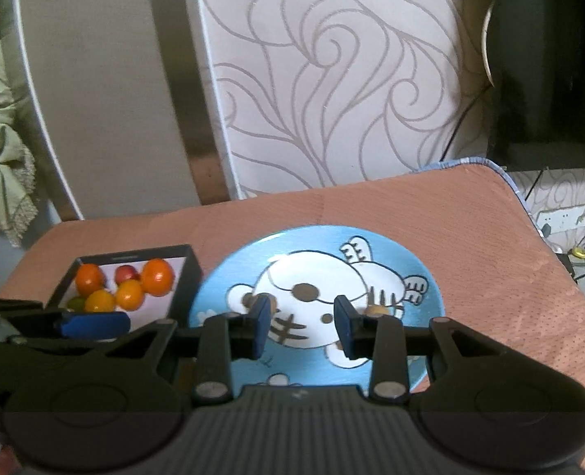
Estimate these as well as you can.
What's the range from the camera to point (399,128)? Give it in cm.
49.8 cm
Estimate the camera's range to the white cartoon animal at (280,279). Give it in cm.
30.0 cm
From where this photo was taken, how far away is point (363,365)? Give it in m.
0.215 m
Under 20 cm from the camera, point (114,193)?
No
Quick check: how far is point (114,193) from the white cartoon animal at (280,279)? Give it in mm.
395 mm
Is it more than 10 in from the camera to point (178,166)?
Yes
